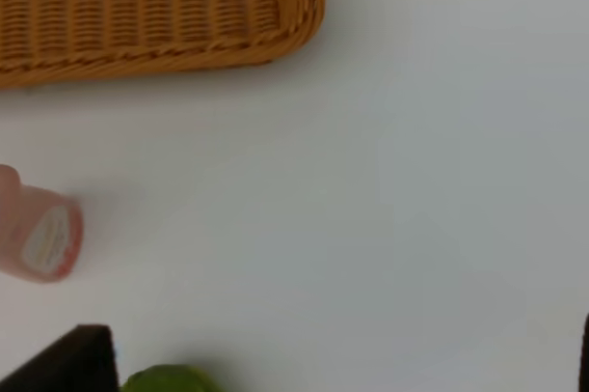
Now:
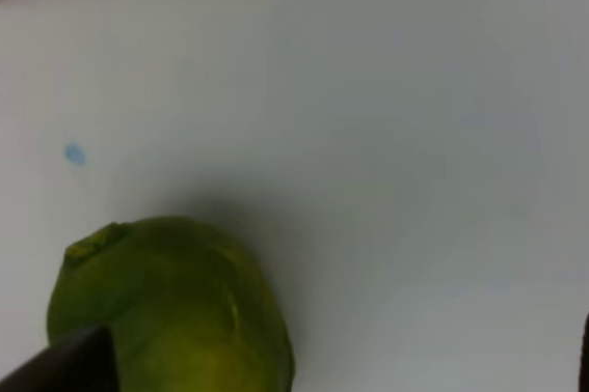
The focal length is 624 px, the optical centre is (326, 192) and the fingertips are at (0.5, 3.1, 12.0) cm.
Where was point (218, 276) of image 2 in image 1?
[193, 381]
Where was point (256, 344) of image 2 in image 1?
out of view
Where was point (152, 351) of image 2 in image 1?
out of view
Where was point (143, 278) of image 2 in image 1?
[154, 386]
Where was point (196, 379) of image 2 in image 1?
out of view
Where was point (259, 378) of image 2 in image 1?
out of view
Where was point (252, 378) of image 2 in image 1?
out of view
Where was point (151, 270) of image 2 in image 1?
[158, 381]
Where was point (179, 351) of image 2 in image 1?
out of view
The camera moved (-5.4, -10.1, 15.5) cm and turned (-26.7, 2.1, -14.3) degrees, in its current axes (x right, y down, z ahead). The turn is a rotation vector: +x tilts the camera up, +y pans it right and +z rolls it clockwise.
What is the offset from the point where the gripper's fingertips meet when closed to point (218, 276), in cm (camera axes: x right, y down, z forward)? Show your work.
Same point in image 1: (193, 381)
Lens distortion: small
Without the rotation = (193, 381) rotated by (26.7, -2.1, 14.3) degrees = (165, 46)
Parallax in y = 46 - 276 = -230 px
Pixels from centre = 46 - 192 = -146 px
Depth = (focal length · move down - pixels from centre · move ahead) / parallax = (624 · (-10.1) - (-146) · 15.5) / (-230) = (-6302.4 - (-2263)) / (-230) = -4039.4 / (-230) = 17.6 cm
Right of the camera = (x - centre x) · depth / focal length = (218 - 326) · 17.6 / 624 = -3.0 cm
Down from the camera = (y - centre y) · depth / focal length = (276 - 192) · 17.6 / 624 = 2.4 cm
Offset = (right, down, depth) - fingertips = (-3.0, 2.4, 17.6) - (0.5, 3.1, 12.0) = (-3.5, -0.7, 5.6) cm
Between the fingers? no
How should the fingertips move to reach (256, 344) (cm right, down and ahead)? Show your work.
Same point in image 1: out of view, so can't triangulate
Depth by eye ≈ 17.6 cm
Right of the camera = (x - centre x) · depth / focal length = (256 - 326) · 17.6 / 624 = -2.0 cm
Down from the camera = (y - centre y) · depth / focal length = (344 - 192) · 17.6 / 624 = 4.3 cm
Offset = (right, down, depth) - fingertips = (-2.0, 4.3, 17.6) - (0.5, 3.1, 12.0) = (-2.5, 1.2, 5.6) cm
Between the fingers? no
